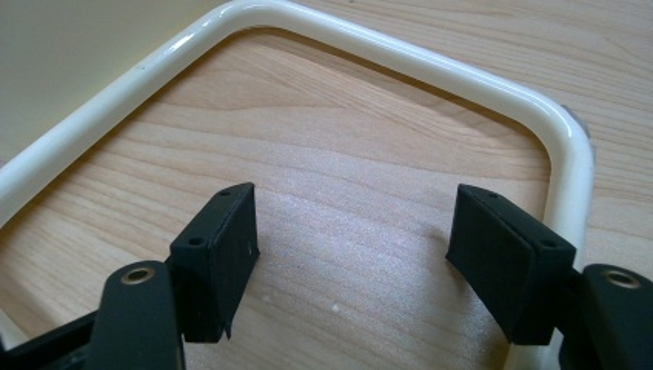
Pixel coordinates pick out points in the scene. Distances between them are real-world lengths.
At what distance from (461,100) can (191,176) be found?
111 mm

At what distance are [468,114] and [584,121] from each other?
47mm

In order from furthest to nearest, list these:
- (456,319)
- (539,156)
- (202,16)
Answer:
1. (202,16)
2. (539,156)
3. (456,319)

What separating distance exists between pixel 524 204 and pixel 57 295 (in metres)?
0.15

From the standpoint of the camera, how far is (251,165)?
124 millimetres

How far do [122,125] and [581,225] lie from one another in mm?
165

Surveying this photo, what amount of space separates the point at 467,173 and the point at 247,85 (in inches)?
3.80

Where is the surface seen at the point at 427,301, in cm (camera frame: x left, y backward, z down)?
(-3.0, -10.0, 3.5)

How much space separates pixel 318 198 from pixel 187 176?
4.8cm

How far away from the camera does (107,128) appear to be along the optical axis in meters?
0.13

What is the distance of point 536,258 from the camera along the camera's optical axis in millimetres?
63

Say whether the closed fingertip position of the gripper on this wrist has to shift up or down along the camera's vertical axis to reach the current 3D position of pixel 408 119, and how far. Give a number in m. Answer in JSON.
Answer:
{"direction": "up", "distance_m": 0.033}

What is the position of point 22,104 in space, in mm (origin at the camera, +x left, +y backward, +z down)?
(108, -118, -29)

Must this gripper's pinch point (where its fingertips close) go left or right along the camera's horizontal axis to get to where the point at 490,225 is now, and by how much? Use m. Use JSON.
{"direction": "right", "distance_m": 0.029}

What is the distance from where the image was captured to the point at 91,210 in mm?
114

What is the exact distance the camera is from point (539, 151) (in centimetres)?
12.7

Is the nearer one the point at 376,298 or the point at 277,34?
the point at 376,298

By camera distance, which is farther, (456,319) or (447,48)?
(447,48)

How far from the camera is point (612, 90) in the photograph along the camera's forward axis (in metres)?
0.14

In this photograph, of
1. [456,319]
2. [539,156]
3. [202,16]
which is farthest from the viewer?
[202,16]

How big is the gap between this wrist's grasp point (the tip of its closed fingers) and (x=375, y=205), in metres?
0.009

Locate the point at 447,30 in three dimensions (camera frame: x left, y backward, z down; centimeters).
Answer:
(-6.0, -16.4, -7.6)

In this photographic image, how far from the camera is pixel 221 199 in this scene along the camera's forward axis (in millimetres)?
82

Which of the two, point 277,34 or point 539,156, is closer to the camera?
point 539,156

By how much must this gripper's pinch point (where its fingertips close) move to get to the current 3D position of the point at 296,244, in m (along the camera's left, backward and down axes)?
(0.018, 0.004, 0.013)

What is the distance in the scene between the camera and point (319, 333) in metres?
0.10

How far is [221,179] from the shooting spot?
0.12 m
